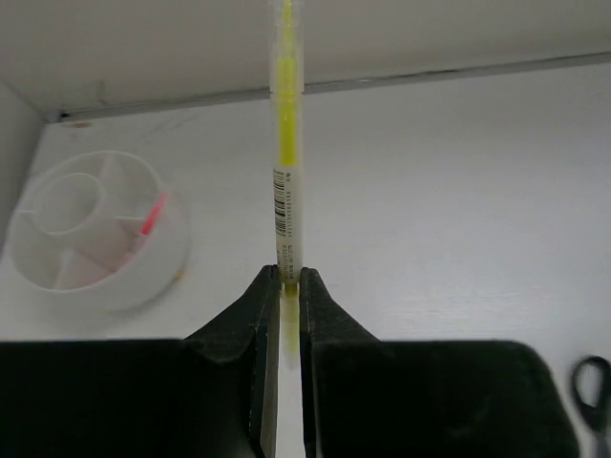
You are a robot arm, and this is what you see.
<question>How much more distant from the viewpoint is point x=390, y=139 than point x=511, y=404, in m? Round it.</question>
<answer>Just about 0.43 m.</answer>
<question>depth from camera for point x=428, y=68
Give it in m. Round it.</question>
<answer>Around 0.52 m.</answer>
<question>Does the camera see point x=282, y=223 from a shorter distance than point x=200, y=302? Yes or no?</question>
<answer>yes</answer>
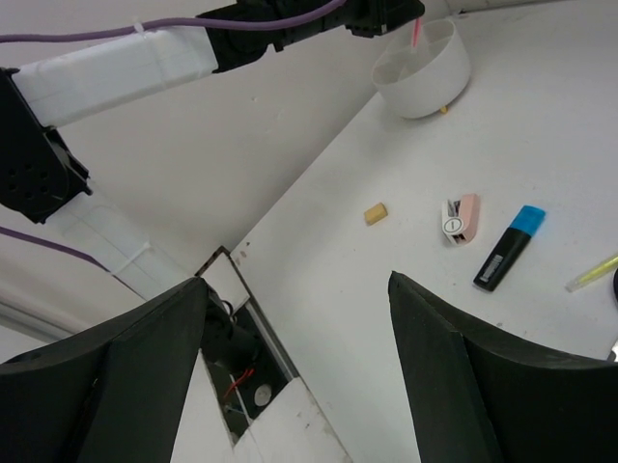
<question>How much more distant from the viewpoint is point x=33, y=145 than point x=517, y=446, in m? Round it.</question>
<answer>Just about 0.28 m.</answer>
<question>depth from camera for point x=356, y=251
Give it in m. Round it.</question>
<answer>Around 0.57 m.</answer>
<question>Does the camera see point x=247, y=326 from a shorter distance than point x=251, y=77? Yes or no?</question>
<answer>yes</answer>
